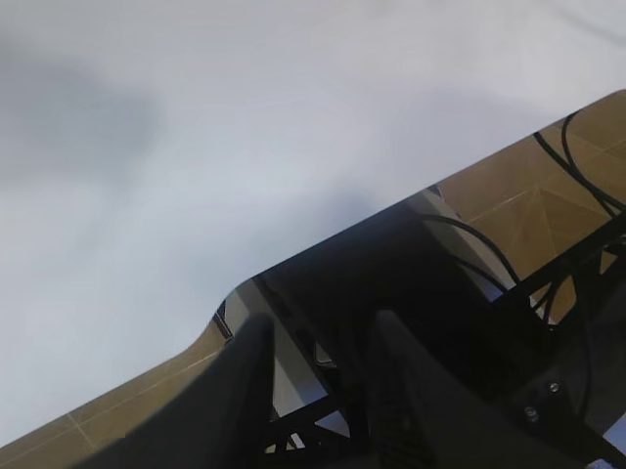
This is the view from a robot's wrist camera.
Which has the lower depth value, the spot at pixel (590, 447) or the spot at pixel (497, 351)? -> The spot at pixel (590, 447)
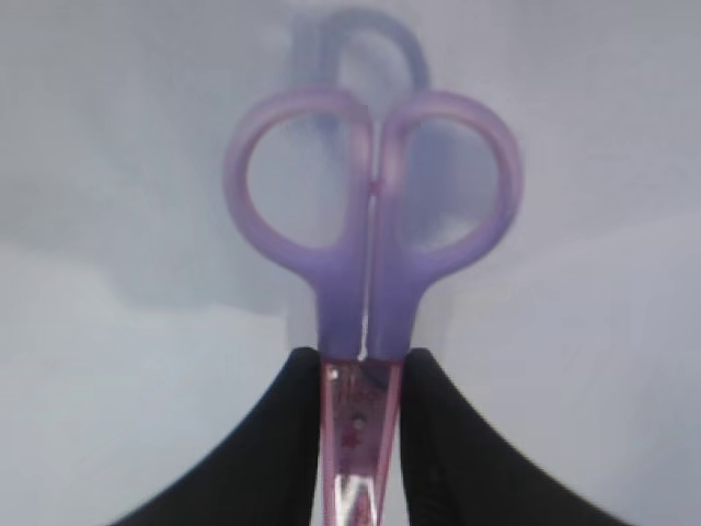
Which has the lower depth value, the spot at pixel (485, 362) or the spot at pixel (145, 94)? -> The spot at pixel (145, 94)
